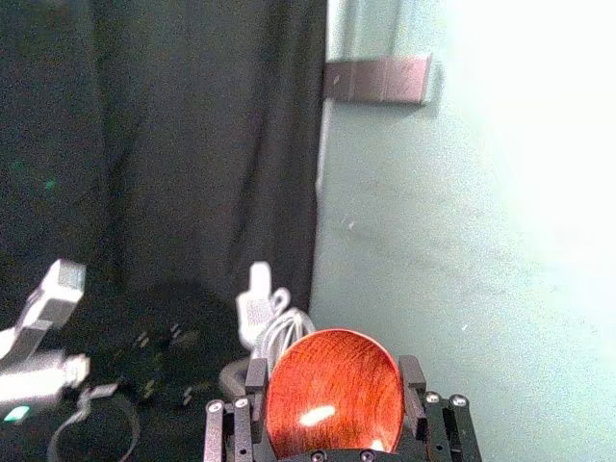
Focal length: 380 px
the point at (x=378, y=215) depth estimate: 0.896 meters
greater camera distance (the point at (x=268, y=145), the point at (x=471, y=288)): the point at (x=268, y=145)
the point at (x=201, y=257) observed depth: 0.945 meters
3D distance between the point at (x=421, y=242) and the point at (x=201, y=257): 0.526 meters
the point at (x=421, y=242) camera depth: 0.827 meters
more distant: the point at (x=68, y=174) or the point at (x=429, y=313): the point at (x=429, y=313)
